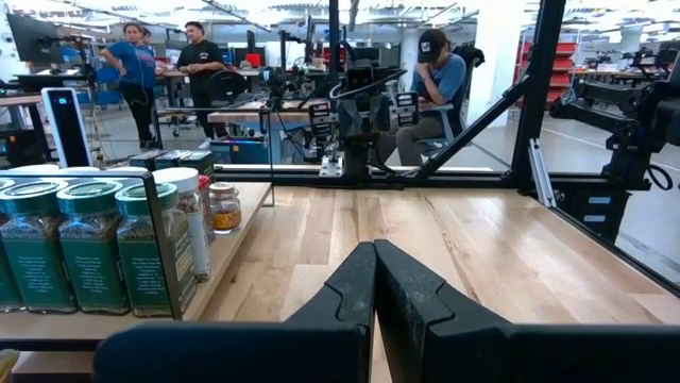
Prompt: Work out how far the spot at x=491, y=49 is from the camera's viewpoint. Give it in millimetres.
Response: 3581 mm

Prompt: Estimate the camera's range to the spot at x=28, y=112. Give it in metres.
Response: 2.978 m

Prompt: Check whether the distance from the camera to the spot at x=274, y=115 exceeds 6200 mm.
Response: no

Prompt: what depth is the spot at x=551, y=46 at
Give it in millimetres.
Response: 685 mm

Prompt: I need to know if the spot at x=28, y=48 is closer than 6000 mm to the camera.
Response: yes

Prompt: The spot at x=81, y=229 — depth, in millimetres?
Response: 251 mm

